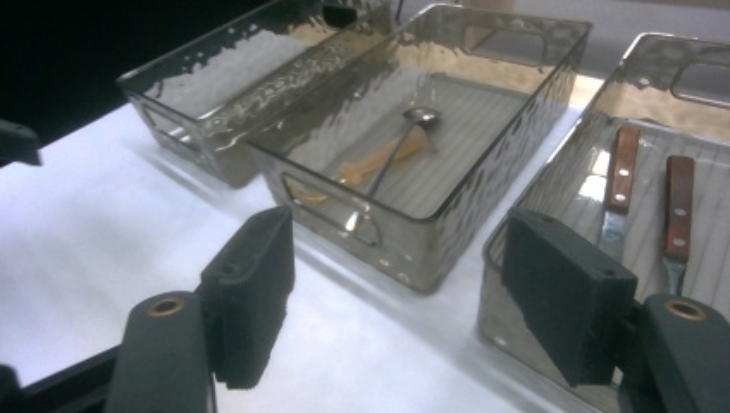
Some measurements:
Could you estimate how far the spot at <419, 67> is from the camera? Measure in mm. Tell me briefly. Roughly 406 millimetres.
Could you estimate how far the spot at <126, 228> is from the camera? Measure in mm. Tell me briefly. Roughly 327 millimetres.
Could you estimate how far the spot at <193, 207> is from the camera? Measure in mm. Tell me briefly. Roughly 334 millimetres.
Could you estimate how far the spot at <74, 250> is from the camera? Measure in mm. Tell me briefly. Roughly 316 millimetres.
